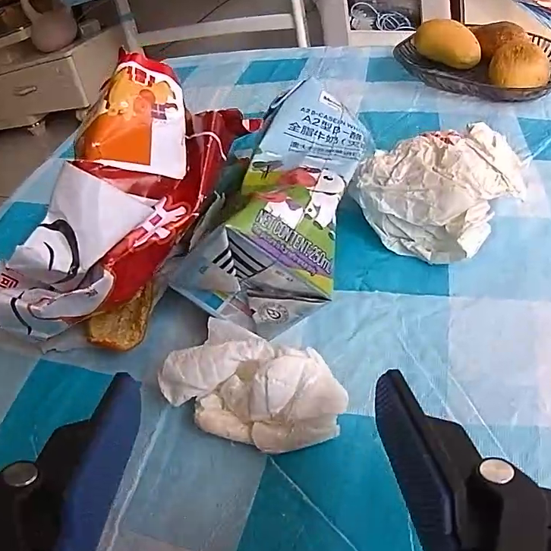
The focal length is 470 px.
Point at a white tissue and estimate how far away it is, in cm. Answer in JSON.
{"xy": [268, 395], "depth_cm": 13.9}
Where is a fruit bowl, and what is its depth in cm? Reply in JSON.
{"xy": [458, 80], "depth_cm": 28.6}
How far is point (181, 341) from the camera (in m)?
0.183
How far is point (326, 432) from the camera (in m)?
0.137
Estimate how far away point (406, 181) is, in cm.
19.1
